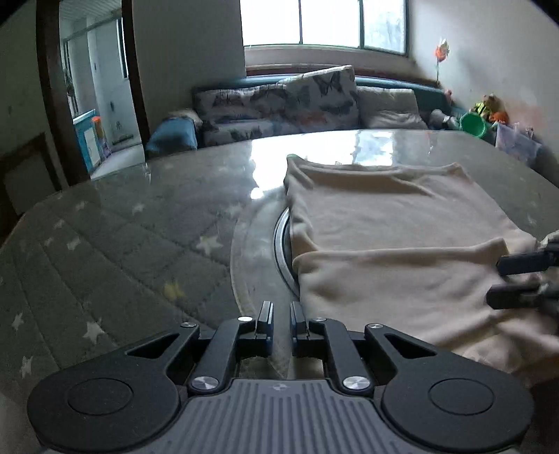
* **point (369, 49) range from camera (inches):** 84.1
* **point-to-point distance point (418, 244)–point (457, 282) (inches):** 2.2
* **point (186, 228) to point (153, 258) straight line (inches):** 2.0
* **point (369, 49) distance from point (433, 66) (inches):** 29.1
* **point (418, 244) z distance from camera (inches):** 8.9
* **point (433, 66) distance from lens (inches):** 76.3
